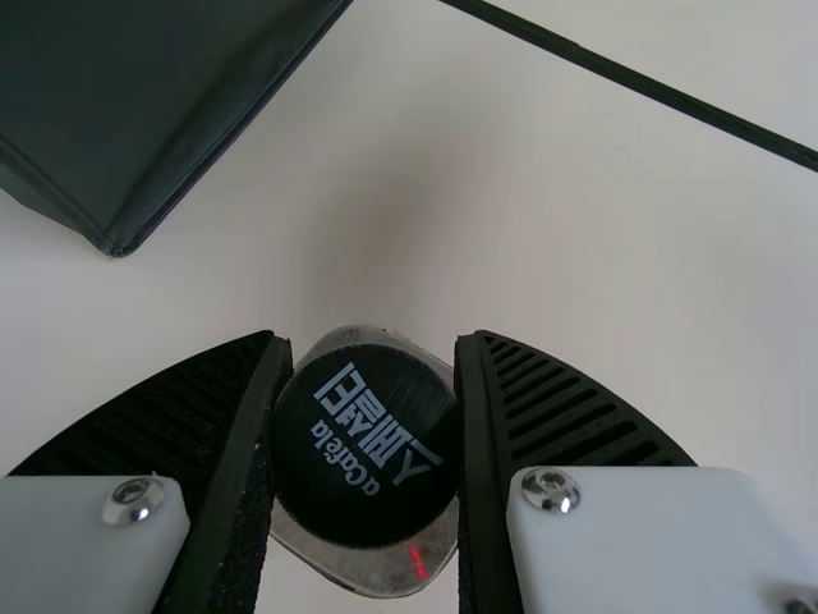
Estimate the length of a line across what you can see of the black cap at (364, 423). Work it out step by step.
Physical size ≈ 3.9 cm
Edge pixels: (364, 344), (364, 546)
Size in the image = 546 - 344 = 202 px
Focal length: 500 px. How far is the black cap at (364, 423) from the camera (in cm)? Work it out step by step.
Depth = focal length × physical size / size in the image = 500 × 3.9 / 202 = 9.7 cm
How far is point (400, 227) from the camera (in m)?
0.297
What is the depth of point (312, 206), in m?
0.299
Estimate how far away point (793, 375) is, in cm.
27.6
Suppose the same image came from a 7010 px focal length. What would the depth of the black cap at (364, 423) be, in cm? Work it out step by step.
Depth = focal length × physical size / size in the image = 7010 × 3.9 / 202 = 135.3 cm
